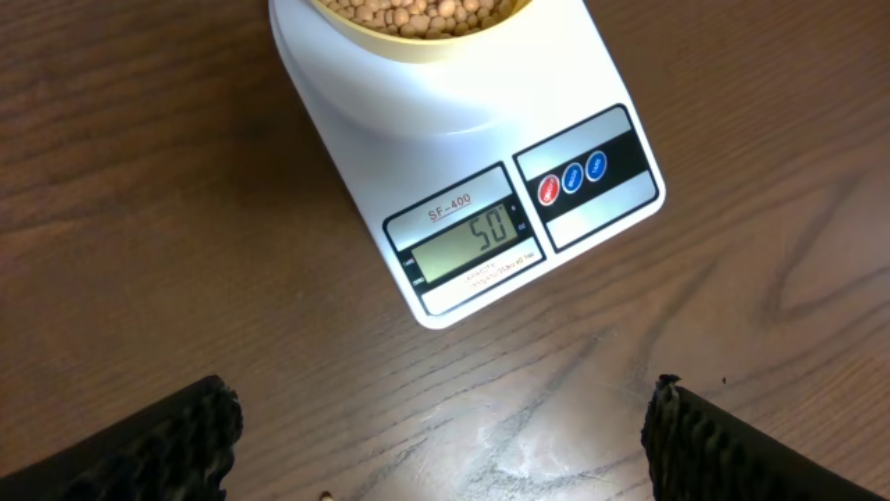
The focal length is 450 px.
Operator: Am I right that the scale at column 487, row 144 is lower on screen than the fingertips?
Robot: No
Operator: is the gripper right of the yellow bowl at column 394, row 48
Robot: Yes
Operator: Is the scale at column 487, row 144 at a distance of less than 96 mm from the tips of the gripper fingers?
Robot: No
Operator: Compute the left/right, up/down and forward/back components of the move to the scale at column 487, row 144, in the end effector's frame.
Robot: 19 mm to the right / 21 mm up / 153 mm forward
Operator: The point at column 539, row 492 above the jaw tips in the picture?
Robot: No
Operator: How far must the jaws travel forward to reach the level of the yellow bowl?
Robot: Approximately 120 mm
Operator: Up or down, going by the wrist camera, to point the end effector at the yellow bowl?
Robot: Up
